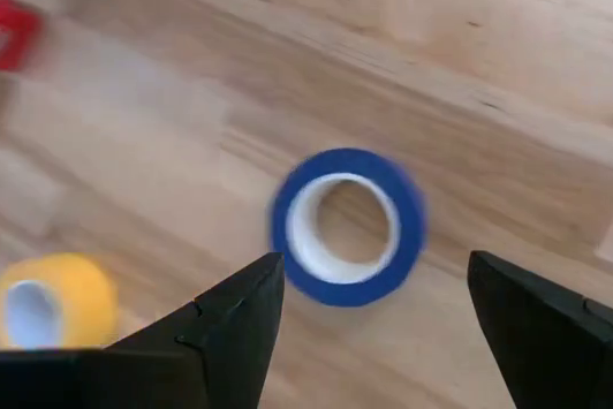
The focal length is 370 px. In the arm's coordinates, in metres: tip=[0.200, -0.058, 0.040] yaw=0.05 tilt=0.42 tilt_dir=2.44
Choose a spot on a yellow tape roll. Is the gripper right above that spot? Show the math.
Yellow tape roll: at (54, 294)
Going straight down, the gripper lands at: (400, 245)
Gap right in the image ~ -0.179 m
Gap up in the image ~ -0.036 m
Image right, in the arm's axes = (cos(yaw), sin(yaw)) = (cos(0.05), sin(0.05)) = (0.999, 0.050)
Image up, in the arm's axes = (-sin(yaw), cos(yaw)) = (-0.050, 0.999)
Move = gap right * image right + gap up * image up = -0.179 * (0.999, 0.050) + (-0.036) * (-0.050, 0.999) = (-0.177, -0.045) m
New position = tip + move = (0.200, -0.058) + (-0.177, -0.045) = (0.023, -0.103) m
Distance to move = sqrt((-0.177)**2 + (-0.045)**2) = 0.183 m
Lined up (within 0.02 m)? 0.183 >= 0.02, so no
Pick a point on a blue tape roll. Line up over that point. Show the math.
Blue tape roll: at (346, 283)
Going straight down, the gripper lands at: (400, 245)
Gap right in the image ~ -0.021 m
Gap up in the image ~ -0.016 m
Image right, in the arm's axes = (cos(yaw), sin(yaw)) = (cos(0.05), sin(0.05)) = (0.999, 0.050)
Image up, in the arm's axes = (-sin(yaw), cos(yaw)) = (-0.050, 0.999)
Move = gap right * image right + gap up * image up = -0.021 * (0.999, 0.050) + (-0.016) * (-0.050, 0.999) = (-0.020, -0.017) m
New position = tip + move = (0.200, -0.058) + (-0.020, -0.017) = (0.180, -0.075) m
Distance to move = sqrt((-0.020)**2 + (-0.017)**2) = 0.026 m
Lined up before moving (within 0.02 m)? 0.026 >= 0.02, so no
